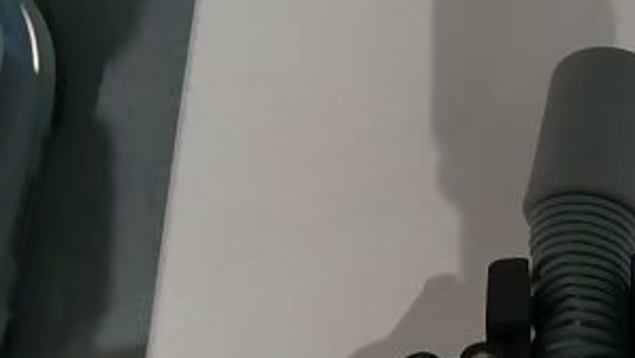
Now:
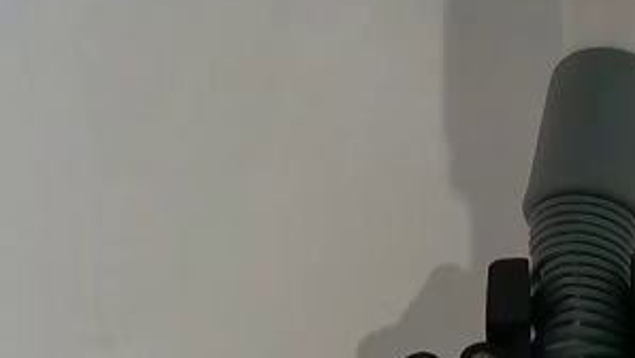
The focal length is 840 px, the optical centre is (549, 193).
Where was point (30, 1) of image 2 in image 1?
out of view
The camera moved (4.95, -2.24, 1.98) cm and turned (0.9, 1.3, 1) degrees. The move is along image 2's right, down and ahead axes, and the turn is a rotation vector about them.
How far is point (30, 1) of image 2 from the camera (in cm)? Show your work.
Match in image 1: out of view, so can't triangulate
Depth ≈ 18.6 cm
